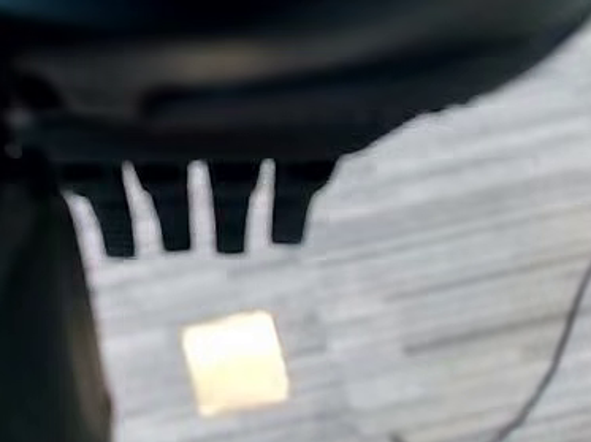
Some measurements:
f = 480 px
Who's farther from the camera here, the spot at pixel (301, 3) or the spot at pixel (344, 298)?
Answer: the spot at pixel (344, 298)
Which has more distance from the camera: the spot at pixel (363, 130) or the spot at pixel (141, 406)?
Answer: the spot at pixel (141, 406)
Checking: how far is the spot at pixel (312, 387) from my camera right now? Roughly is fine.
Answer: 583 mm
